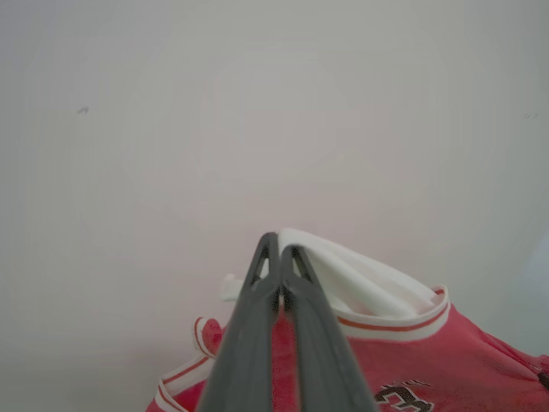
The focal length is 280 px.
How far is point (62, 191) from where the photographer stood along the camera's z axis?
0.988 ft

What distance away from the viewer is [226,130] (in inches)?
12.65

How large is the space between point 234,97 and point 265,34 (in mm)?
77

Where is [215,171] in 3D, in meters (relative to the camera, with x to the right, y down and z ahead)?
(-0.069, -0.040, 0.332)

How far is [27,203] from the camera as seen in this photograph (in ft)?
0.971

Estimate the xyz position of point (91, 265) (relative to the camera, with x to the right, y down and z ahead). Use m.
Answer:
(-0.213, 0.070, 0.331)

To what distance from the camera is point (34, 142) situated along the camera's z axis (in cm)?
28.2

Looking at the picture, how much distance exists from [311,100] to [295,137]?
0.156 ft

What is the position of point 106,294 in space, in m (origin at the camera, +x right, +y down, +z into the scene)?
(-0.205, 0.108, 0.346)

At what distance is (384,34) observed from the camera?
12.91 inches

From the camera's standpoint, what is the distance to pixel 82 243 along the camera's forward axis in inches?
12.63

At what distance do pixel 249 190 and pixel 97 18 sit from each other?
232mm

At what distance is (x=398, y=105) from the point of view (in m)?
0.359

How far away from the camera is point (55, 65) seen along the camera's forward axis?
0.877 feet

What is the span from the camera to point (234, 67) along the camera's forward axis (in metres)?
0.302

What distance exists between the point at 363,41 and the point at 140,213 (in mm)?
331

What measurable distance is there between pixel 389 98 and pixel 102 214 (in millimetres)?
372

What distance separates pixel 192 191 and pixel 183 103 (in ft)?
0.324
